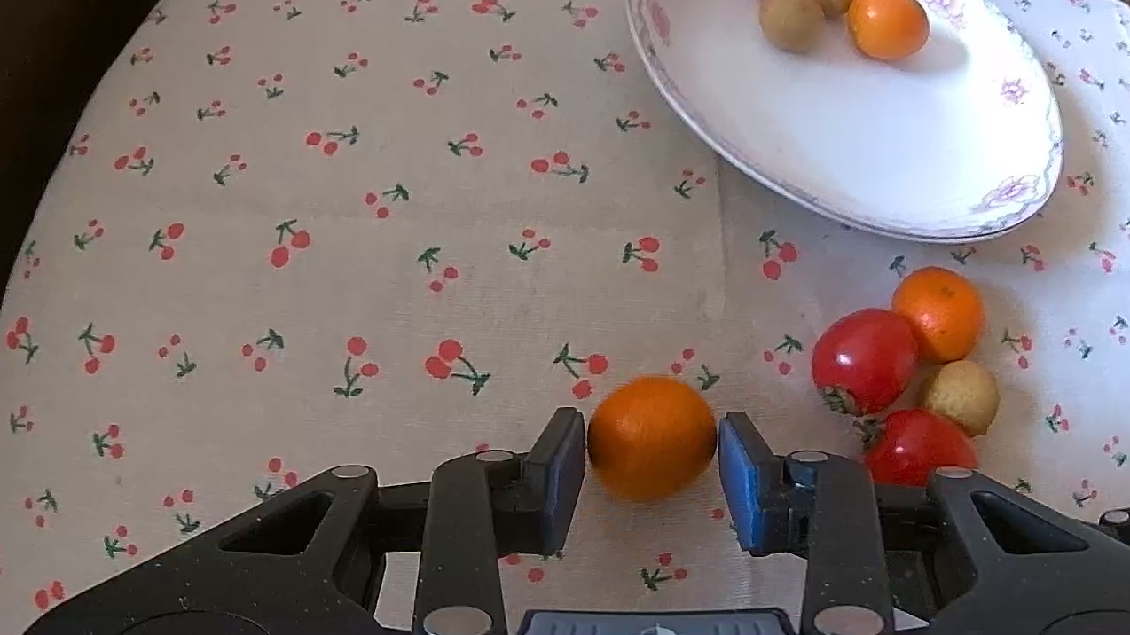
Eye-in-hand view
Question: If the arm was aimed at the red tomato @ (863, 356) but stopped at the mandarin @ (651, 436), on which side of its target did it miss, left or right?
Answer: left

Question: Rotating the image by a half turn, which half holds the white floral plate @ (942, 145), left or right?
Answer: left

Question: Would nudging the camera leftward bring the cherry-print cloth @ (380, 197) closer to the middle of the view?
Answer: yes

